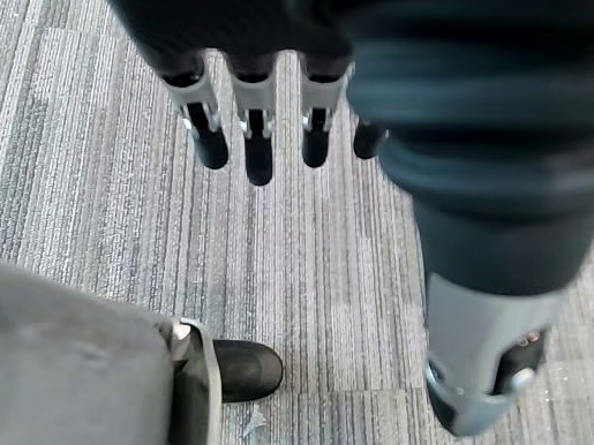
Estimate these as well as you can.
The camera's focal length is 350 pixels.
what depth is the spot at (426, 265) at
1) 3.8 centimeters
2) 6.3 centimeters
2
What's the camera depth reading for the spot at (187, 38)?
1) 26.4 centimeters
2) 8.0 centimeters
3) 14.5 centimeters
2
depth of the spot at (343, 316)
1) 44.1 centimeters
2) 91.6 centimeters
1
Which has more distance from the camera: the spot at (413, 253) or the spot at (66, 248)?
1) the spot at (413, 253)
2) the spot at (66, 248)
1
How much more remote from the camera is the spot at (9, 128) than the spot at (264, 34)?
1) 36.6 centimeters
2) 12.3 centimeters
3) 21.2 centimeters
1
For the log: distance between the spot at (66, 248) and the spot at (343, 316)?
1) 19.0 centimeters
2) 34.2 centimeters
2
